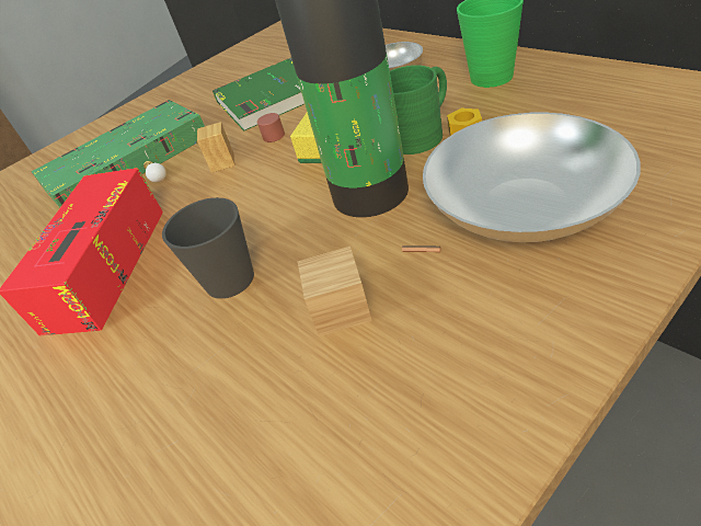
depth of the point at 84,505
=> approximately 399mm
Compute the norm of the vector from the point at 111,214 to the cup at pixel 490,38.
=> approximately 503mm
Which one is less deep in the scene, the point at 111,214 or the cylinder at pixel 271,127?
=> the point at 111,214
